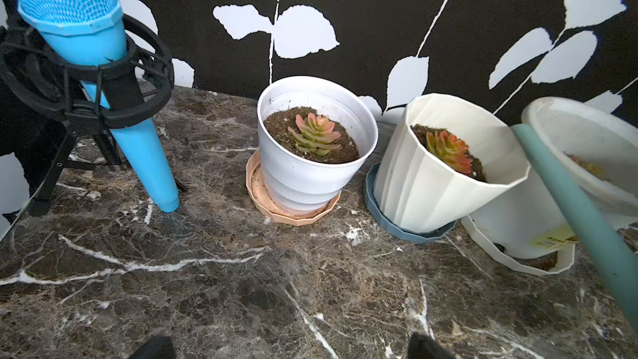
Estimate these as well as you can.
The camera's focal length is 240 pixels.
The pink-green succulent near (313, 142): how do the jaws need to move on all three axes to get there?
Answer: right 26 mm / up 29 mm / forward 206 mm
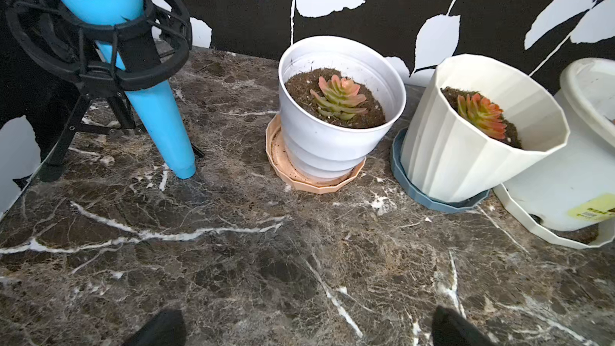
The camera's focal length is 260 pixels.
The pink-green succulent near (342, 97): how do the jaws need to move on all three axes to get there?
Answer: right 37 mm / up 35 mm / forward 211 mm
